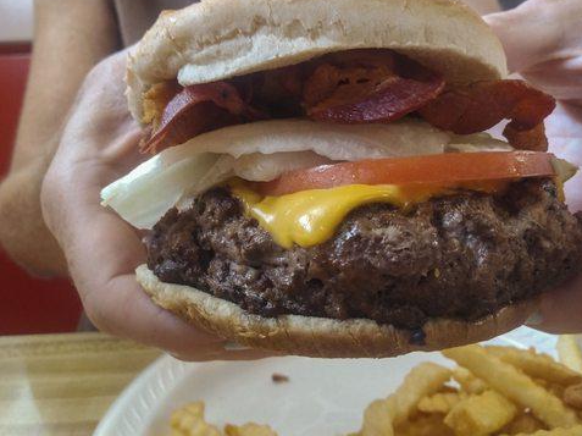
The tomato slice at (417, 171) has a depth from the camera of 27 cm.
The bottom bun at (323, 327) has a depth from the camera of 26 cm.
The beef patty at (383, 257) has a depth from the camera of 26 cm.
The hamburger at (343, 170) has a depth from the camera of 27 cm.
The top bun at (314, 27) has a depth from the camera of 26 cm.
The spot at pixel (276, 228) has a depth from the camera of 27 cm.
